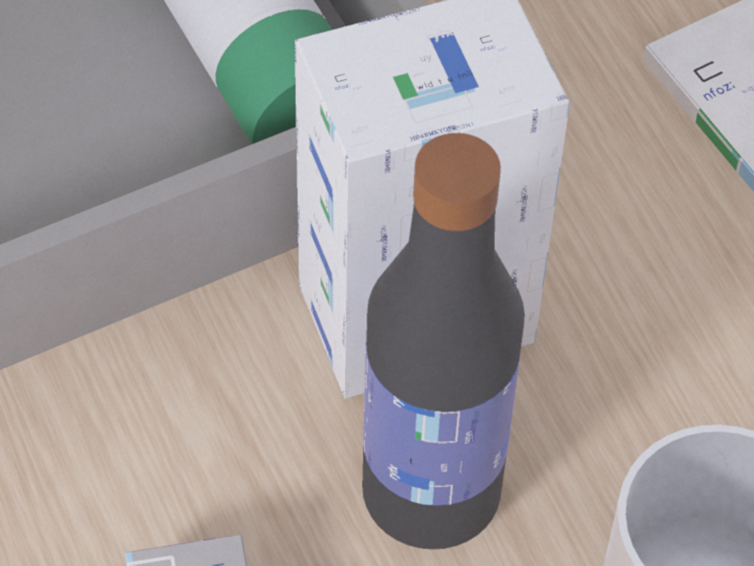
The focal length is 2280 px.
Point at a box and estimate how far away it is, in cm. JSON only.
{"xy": [379, 137], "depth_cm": 86.6}
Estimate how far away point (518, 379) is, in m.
1.013
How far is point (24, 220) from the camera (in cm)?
105.1
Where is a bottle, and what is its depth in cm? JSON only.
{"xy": [442, 357], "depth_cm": 84.4}
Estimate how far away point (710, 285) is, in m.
1.042
